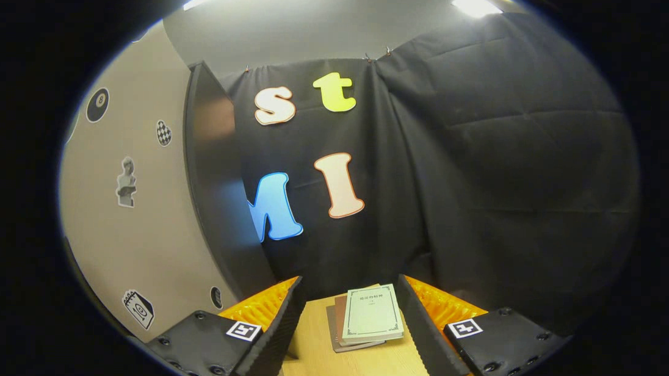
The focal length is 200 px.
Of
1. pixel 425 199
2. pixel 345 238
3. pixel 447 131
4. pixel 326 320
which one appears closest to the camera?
pixel 326 320

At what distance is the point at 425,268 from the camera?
0.761 m

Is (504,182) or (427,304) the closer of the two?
(427,304)

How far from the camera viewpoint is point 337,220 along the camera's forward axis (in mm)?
838

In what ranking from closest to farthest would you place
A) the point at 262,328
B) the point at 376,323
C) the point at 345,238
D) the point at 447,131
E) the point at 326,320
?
1. the point at 262,328
2. the point at 376,323
3. the point at 326,320
4. the point at 447,131
5. the point at 345,238

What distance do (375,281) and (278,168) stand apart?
75.3 cm

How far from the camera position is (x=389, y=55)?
2.742 ft

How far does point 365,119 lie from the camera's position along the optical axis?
0.898 metres

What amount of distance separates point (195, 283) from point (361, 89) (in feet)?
3.582

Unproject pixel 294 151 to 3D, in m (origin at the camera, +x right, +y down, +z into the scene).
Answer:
(-0.176, -0.181, 0.827)

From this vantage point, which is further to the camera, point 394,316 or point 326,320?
point 326,320

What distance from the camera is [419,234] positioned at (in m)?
0.791

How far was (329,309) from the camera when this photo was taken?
62.7 centimetres

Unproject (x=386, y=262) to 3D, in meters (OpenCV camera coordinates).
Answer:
(0.248, 0.404, 0.850)

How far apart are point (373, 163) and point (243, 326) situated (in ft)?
2.876

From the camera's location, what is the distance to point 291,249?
0.782m

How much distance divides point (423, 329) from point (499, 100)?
74.8 cm

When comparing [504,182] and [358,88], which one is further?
[358,88]

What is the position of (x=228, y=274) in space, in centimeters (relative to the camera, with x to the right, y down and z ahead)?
(-20.8, 18.3, 30.0)

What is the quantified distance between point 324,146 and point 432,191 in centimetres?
51.3

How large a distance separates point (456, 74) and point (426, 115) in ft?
0.839

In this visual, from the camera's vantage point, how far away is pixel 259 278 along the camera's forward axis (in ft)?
1.491

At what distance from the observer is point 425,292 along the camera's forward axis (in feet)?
0.348
